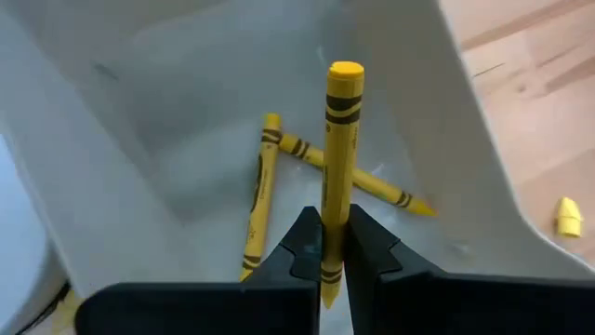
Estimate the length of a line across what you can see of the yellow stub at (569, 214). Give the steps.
Actual size ≈ 2.3 cm
Edge pixels: (569, 198), (569, 236)
Size in the image = 236 - 198 = 38 px
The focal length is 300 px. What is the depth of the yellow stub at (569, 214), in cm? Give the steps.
Depth = focal length · actual size / size in the image = 300 · 2.3 / 38 = 18.2 cm
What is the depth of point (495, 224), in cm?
13.0
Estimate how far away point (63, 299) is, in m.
0.132
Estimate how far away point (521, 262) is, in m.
0.125
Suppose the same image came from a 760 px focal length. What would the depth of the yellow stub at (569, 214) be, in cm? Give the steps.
Depth = focal length · actual size / size in the image = 760 · 2.3 / 38 = 46.0 cm
